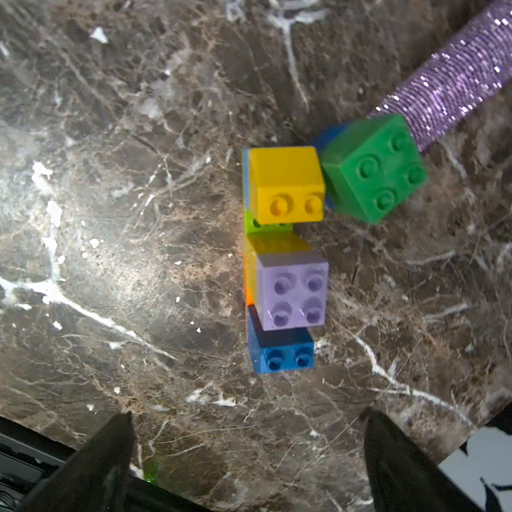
After mirroring the image horizontally, which of the two has the larger x coordinate, the lego fork @ x=289, y=274 or the glittery purple microphone @ x=481, y=70?
=> the lego fork
To keep a napkin apart from the glittery purple microphone @ x=481, y=70, which side of the photo, right or left, should it be placed on?
=> left
With a dark bar growing down from the image's top, would the glittery purple microphone @ x=481, y=70 stay uncovered longer than the lego fork @ x=289, y=274?
=> no
